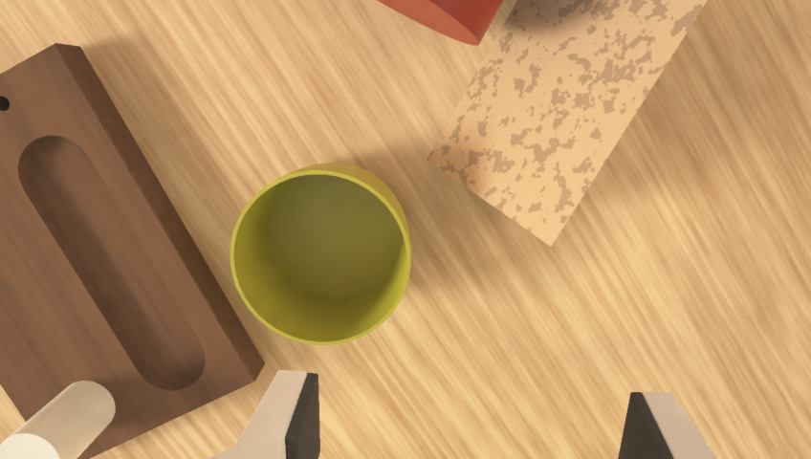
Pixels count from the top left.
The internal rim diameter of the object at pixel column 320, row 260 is 5.1 cm.
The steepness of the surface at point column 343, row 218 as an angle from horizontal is 0 degrees.
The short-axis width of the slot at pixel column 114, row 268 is 2.6 cm.
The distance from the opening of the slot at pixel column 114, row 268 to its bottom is 0.7 cm.
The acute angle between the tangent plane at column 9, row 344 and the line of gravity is 90 degrees.
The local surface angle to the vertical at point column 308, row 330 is 1 degree.
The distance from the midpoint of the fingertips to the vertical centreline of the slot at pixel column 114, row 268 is 11.5 cm.
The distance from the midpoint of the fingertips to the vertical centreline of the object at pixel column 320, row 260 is 4.5 cm.
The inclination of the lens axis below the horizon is 78 degrees.
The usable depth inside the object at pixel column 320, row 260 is 3.7 cm.
